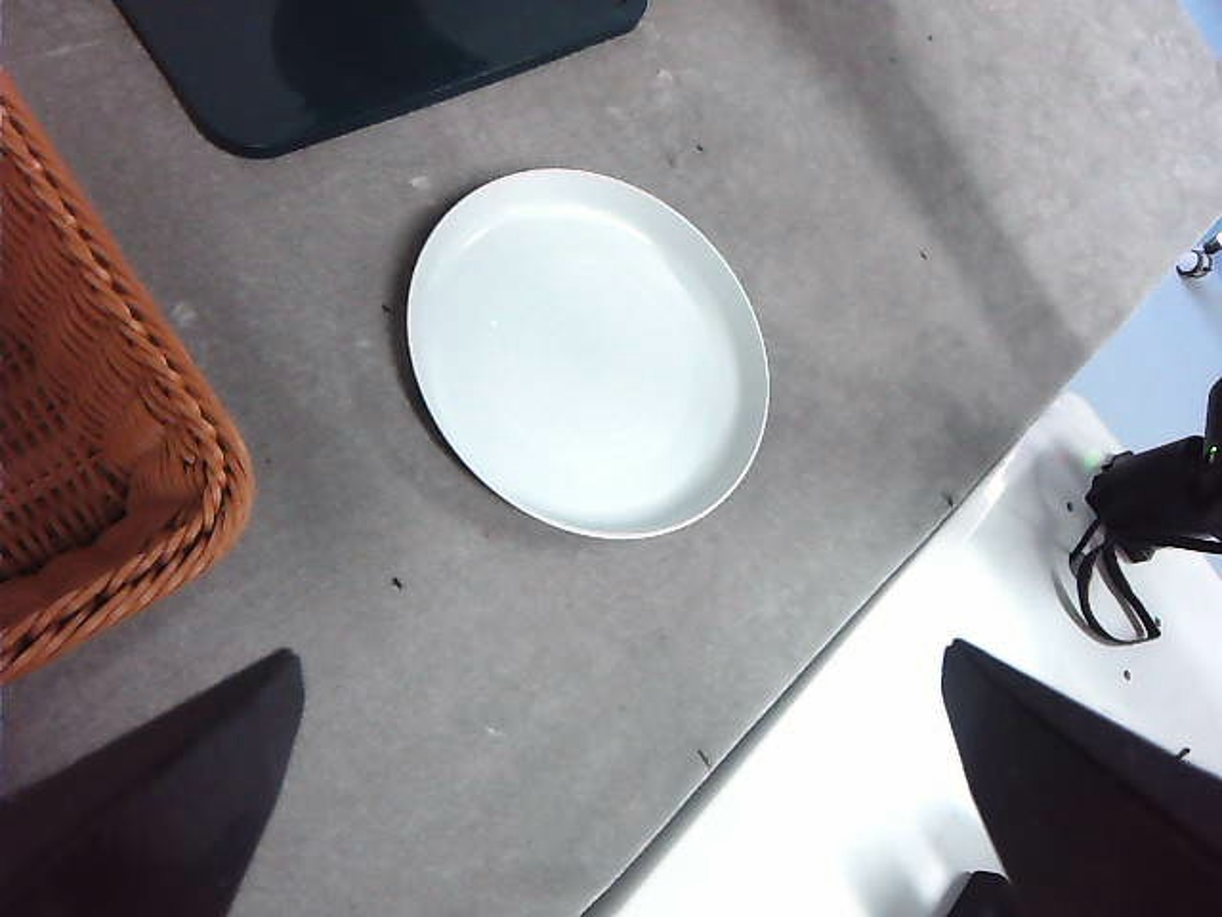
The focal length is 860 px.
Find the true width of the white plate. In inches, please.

7.4 inches

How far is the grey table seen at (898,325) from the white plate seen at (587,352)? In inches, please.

Estimated: 8.5 inches.

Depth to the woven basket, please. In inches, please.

Approximately 12.2 inches.

